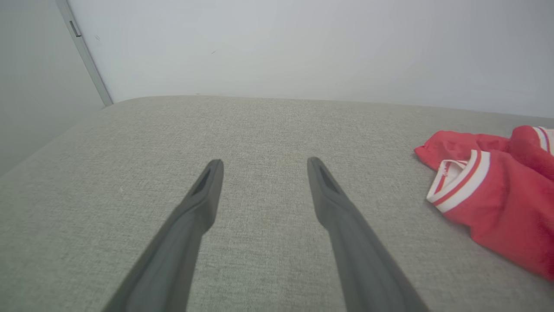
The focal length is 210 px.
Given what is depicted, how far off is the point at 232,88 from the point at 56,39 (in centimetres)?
41.8

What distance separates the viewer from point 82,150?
268 millimetres

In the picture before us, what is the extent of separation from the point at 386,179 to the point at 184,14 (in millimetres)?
544

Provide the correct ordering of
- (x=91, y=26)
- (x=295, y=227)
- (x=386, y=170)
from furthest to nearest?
(x=91, y=26)
(x=386, y=170)
(x=295, y=227)

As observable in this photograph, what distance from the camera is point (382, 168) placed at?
9.07 inches

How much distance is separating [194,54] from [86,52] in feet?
0.970

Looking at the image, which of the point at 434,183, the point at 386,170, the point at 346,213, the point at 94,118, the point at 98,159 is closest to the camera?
the point at 346,213

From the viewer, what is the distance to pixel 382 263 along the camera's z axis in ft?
0.189

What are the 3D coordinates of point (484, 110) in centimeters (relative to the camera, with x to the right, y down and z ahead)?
(56.0, -10.4, 54.6)

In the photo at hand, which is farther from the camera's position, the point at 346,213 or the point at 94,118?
the point at 94,118

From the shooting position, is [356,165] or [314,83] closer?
[356,165]

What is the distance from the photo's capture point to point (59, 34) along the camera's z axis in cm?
46.4

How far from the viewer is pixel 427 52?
0.482m

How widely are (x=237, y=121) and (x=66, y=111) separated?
50.0 centimetres

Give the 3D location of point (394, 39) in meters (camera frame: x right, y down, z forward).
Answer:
(0.269, -0.249, 0.474)

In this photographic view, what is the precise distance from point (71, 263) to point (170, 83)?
21.01 inches

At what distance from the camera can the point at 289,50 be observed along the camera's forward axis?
0.510 m

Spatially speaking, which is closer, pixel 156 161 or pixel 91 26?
pixel 156 161

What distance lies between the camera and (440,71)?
0.502m

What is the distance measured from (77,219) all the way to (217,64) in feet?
1.511

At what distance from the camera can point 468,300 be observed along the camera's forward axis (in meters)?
0.134

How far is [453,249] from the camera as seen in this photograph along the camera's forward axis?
6.31 inches

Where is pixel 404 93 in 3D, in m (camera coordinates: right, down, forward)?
(0.332, -0.143, 0.542)
